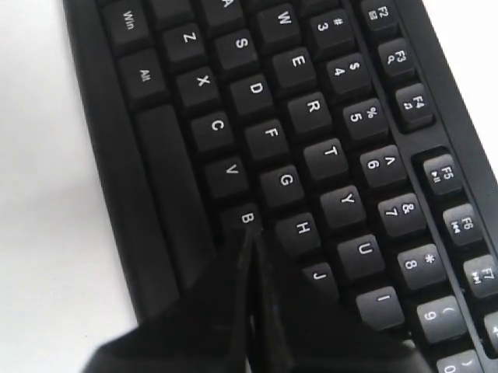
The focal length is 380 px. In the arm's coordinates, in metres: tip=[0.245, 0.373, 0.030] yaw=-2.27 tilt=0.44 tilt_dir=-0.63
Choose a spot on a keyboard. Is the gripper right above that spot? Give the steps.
Keyboard: pixel (308, 120)
Where the gripper would land: (253, 266)
Error right in the picture ≈ 0.020 m
Error up in the picture ≈ 0.055 m
Picture right, in the arm's axes = (cos(yaw), sin(yaw)) = (cos(-2.27), sin(-2.27)) = (-0.644, -0.765)
Picture up, in the arm's axes = (-sin(yaw), cos(yaw)) = (0.765, -0.644)
Move = error right · picture right + error up · picture up = 0.020 · (-0.644, -0.765) + 0.055 · (0.765, -0.644) = (0.029, -0.051) m
Target = tip + move = (0.245, 0.373) + (0.029, -0.051) = (0.274, 0.322) m
Length of the move = √(0.029² + (-0.051)²) = 0.059 m
Lined up (within 0.02 m)? 0.059 ≥ 0.02, so no
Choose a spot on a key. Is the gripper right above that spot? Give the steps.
Key: pixel (381, 312)
Where the gripper would land: (253, 266)
Error right in the picture ≈ 0.045 m
Error up in the picture ≈ -0.015 m
Picture right, in the arm's axes = (cos(yaw), sin(yaw)) = (cos(-2.27), sin(-2.27)) = (-0.644, -0.765)
Picture up, in the arm's axes = (-sin(yaw), cos(yaw)) = (0.765, -0.644)
Move = error right · picture right + error up · picture up = 0.045 · (-0.644, -0.765) + (-0.015) · (0.765, -0.644) = (-0.040, -0.025) m
Target = tip + move = (0.245, 0.373) + (-0.040, -0.025) = (0.205, 0.348) m
Length of the move = √((-0.040)² + (-0.025)²) = 0.047 m
Lined up (within 0.02 m)? 0.047 ≥ 0.02, so no
